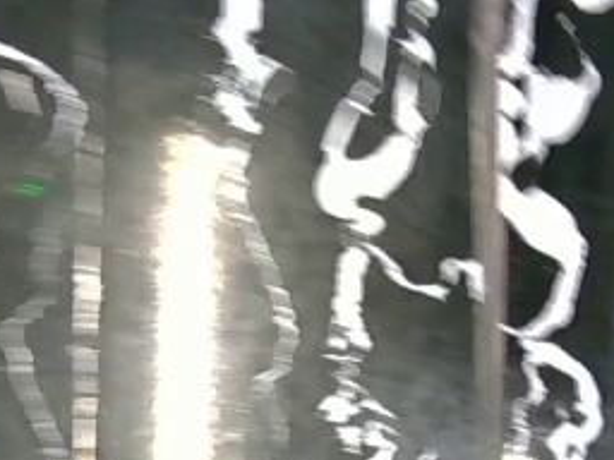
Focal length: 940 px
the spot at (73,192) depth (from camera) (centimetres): 27
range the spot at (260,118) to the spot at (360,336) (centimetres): 6
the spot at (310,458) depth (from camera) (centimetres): 26
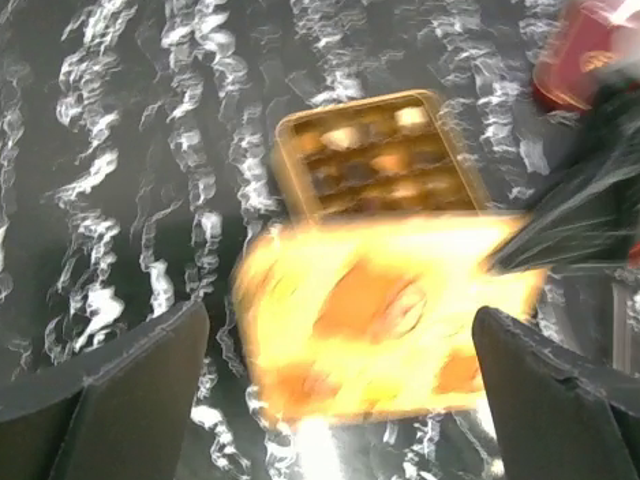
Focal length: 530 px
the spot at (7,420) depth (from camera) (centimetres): 6
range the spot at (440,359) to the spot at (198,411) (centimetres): 24
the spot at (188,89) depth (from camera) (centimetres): 61
